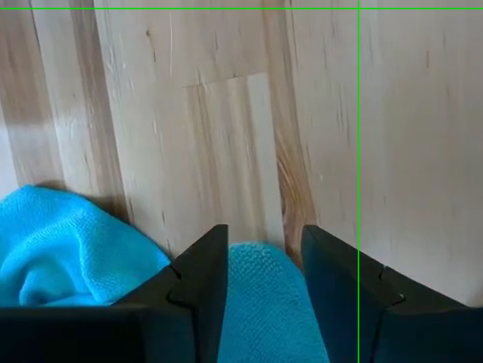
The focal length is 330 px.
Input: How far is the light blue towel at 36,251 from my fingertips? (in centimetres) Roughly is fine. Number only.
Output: 16
